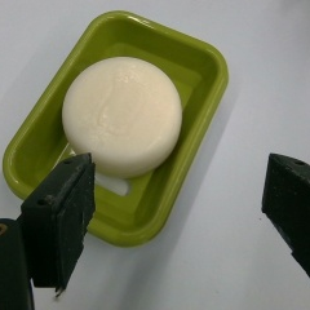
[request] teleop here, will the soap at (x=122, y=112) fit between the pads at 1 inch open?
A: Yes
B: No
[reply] B
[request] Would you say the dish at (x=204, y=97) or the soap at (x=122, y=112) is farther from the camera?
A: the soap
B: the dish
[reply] B
